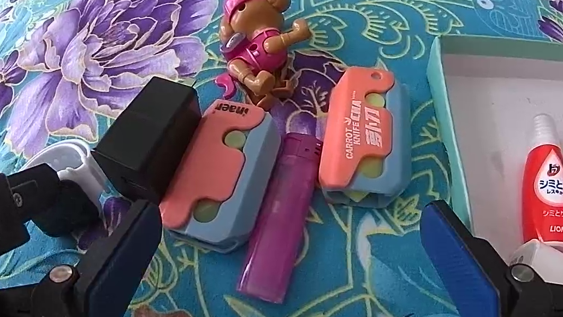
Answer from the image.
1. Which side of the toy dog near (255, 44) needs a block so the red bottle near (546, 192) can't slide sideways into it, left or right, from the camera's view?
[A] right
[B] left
[A] right
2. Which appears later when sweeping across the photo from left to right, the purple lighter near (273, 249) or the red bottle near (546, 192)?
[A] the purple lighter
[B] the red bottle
[B] the red bottle
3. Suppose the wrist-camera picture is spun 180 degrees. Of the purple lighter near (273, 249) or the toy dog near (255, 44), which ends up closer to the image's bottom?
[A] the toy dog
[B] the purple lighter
[A] the toy dog
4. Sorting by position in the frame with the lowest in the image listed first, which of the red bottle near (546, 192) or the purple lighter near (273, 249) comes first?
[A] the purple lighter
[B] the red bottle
[A] the purple lighter
